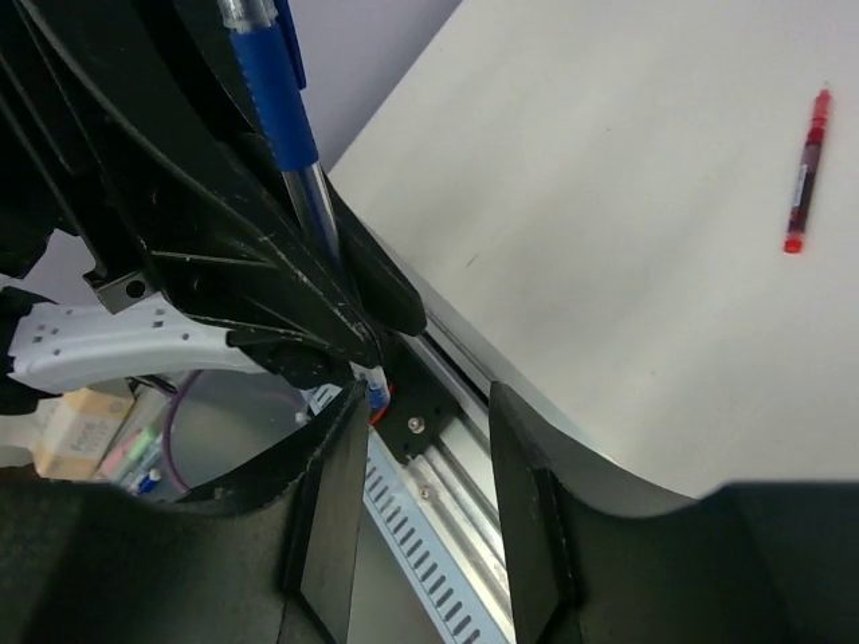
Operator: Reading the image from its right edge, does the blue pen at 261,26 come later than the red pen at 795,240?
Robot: Yes
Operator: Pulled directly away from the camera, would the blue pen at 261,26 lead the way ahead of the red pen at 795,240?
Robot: No
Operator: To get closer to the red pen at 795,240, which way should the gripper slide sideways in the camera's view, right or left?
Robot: Right
